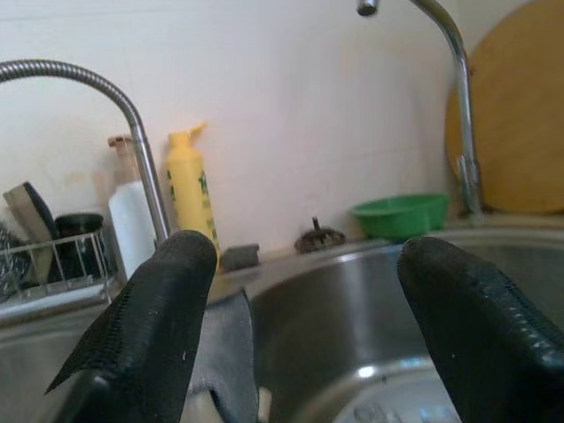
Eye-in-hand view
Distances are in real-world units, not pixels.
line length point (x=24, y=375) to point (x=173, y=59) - 424 millimetres
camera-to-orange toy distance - Not visible
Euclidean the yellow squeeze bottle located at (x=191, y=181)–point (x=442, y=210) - 354 millimetres
